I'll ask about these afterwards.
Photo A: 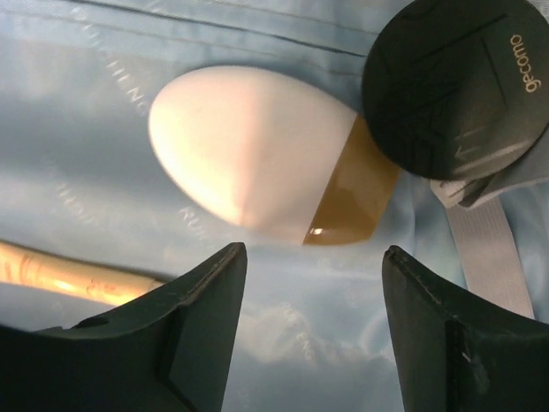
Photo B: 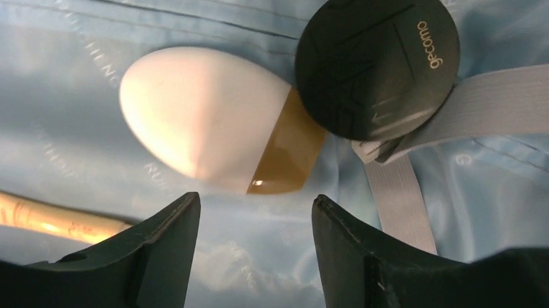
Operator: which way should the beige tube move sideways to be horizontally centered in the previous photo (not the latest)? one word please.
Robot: right
